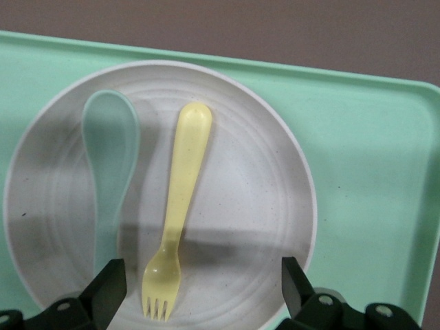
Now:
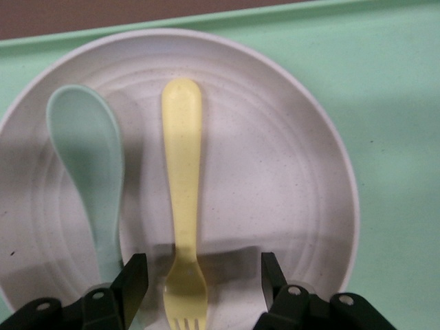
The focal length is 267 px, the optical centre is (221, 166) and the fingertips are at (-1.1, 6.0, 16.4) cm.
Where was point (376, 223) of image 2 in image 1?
[328, 253]
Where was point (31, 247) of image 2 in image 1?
[40, 212]
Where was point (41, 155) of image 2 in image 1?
[67, 137]
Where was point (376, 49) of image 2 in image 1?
[357, 115]
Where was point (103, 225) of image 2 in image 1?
[107, 208]
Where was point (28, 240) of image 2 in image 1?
[38, 206]
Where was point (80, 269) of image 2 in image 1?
[76, 239]
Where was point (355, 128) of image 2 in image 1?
[328, 173]
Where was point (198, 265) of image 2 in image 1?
[177, 258]
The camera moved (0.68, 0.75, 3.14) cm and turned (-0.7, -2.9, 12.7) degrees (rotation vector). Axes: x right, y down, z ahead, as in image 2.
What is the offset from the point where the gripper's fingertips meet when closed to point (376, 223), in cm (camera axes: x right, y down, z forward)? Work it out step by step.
In image 1: (328, 253)
Lens distortion: small
Corrected for the turn = (328, 253) rotated by (0.7, 2.9, -12.7) degrees = (360, 224)
Disparity in x = 360 - 376 = -16 px
Pixels from centre = 360 - 221 = 139 px
Depth = (focal length * move right - pixels from centre * move ahead) / disparity = (267 * 0.68 - 139 * 3.14) / (-16) = (181.56 - 436.46) / (-16) = -254.9 / (-16) = 15.9 cm
Right of the camera = (x - centre x) * depth / focal length = (376 - 221) * 15.9 / 267 = 9.2 cm
Down from the camera = (y - centre y) * depth / focal length = (223 - 166) * 15.9 / 267 = 3.4 cm
From the fingertips = (right, down, depth) - fingertips = (9.2, 3.4, 15.9) - (-1.1, 6.0, 16.4) = (10.3, -2.6, -0.5) cm
Would the fingertips close on that exact spot? no
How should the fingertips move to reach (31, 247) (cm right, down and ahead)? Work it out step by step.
In image 1: (40, 212)
Lens distortion: small
Corrected for the turn = (40, 212) rotated by (0.7, 2.9, -12.7) degrees = (73, 243)
Disparity in x = 73 - 31 = 42 px
Pixels from centre = 73 - 221 = -148 px
Depth = (focal length * move right - pixels from centre * move ahead) / disparity = (267 * 0.68 - (-148) * 3.14) / 42 = (181.56 - (-464.72)) / 42 = 646.28 / 42 = 15.4 cm
Right of the camera = (x - centre x) * depth / focal length = (31 - 221) * 15.4 / 267 = -11.0 cm
Down from the camera = (y - centre y) * depth / focal length = (247 - 166) * 15.4 / 267 = 4.7 cm
From the fingertips = (right, down, depth) - fingertips = (-11.0, 4.7, 15.4) - (-1.1, 6.0, 16.4) = (-9.9, -1.3, -1.0) cm
Would the fingertips close on that exact spot? no
